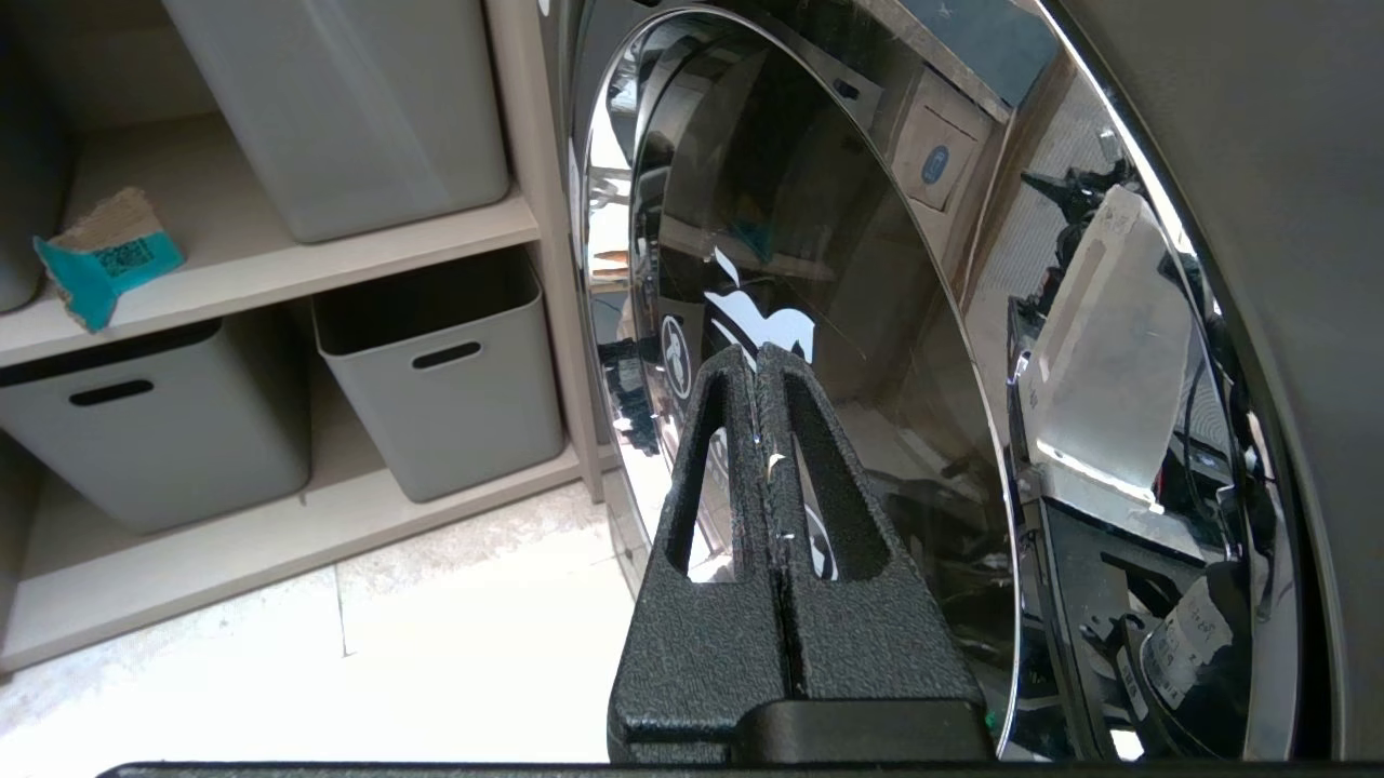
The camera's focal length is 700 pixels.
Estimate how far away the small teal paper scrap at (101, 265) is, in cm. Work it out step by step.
Physical span ≈ 10.4 cm
Edge pixels: (59, 288), (165, 231)
Span in the image = √((165 − 59)² + (288 − 231)²) = 120 px
Depth = focal length × physical span ÷ span in the image = 700 × 10.4 ÷ 120 = 60.7 cm
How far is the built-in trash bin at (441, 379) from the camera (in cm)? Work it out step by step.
Physical span ≈ 23.6 cm
Edge pixels: (350, 402), (549, 354)
Span in the image = √((549 − 350)² + (402 − 354)²) = 205 px
Depth = focal length × physical span ÷ span in the image = 700 × 23.6 ÷ 205 = 80.6 cm
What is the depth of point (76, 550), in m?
0.922
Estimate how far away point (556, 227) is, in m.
0.691
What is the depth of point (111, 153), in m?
0.830
